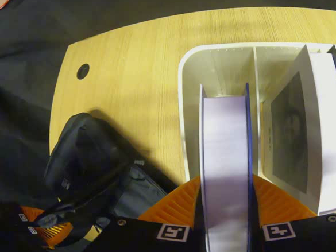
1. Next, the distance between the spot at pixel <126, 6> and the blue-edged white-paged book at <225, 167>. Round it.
19 in
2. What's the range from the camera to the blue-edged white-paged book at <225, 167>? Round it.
5 in
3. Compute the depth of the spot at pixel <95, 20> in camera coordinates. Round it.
17 in
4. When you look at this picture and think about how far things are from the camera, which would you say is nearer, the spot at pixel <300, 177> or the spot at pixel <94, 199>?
the spot at pixel <300, 177>
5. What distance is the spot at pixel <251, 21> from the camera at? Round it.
13 in
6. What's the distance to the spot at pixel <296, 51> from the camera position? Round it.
6 in
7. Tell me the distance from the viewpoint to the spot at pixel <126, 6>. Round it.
15 in
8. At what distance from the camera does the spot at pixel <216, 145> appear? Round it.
5 in
